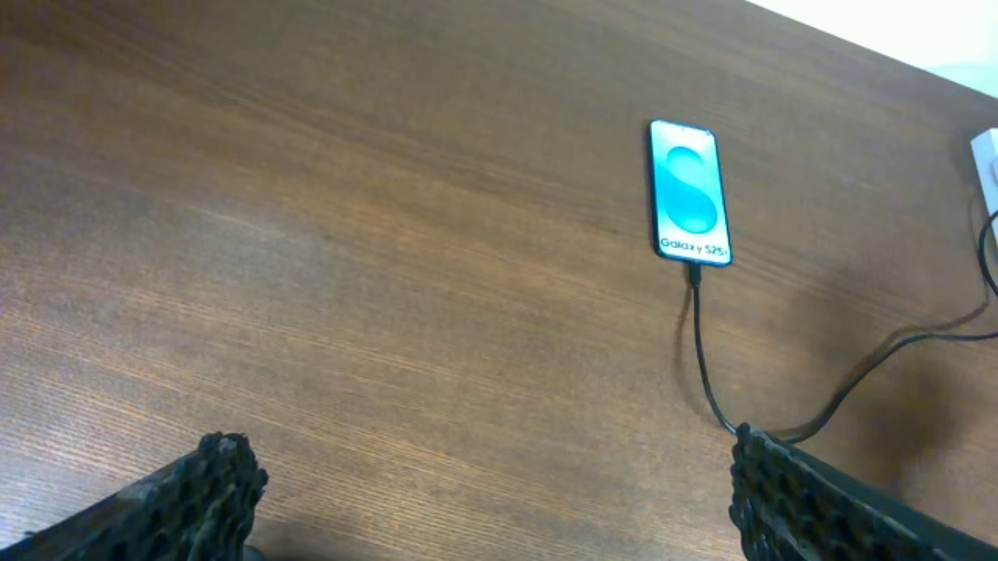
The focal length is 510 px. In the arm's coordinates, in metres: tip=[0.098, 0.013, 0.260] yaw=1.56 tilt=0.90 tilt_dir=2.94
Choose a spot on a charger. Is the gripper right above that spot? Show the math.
Charger: pixel (697, 329)
Going straight down, the gripper lands at: (404, 492)
Error right in the picture ≈ 0.242 m
Error up in the picture ≈ 0.135 m
Picture right, in the arm's axes = (cos(yaw), sin(yaw)) = (cos(1.56), sin(1.56)) = (0.011, 1.000)
Picture up, in the arm's axes = (-sin(yaw), cos(yaw)) = (-1.000, 0.011)
Move = error right · picture right + error up · picture up = 0.242 · (0.011, 1.000) + 0.135 · (-1.000, 0.011) = (-0.132, 0.243) m
Goal = tip + move = (0.098, 0.013) + (-0.132, 0.243) = (-0.034, 0.256) m
Distance to move = √((-0.132)² + 0.243²) = 0.277 m
Lined up (within 0.02 m)? 0.277 ≥ 0.02, so no
